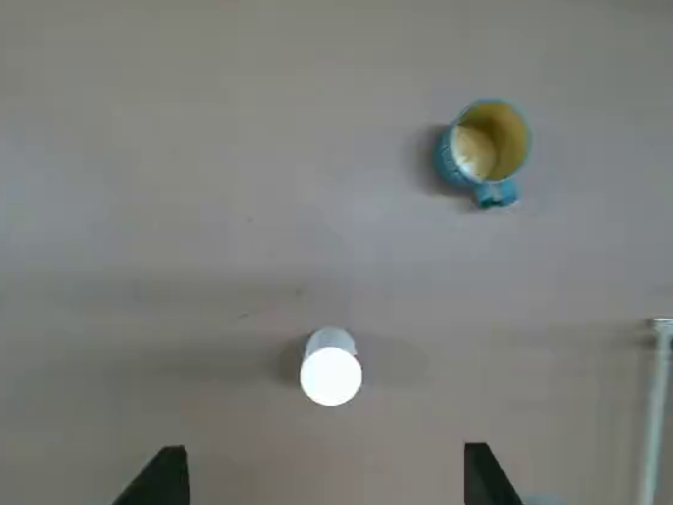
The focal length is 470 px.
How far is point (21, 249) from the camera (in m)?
0.531
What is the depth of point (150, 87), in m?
0.524
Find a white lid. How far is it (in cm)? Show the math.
Location: (331, 371)
Edges: (301, 376), (360, 376)
Size in pixels = 360 - 301 = 59 px
Actual size ≈ 5.4 cm
Depth = focal length * actual size / size in pixels = 470 * 5.4 / 59 = 43.0 cm
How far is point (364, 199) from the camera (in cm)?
54.6
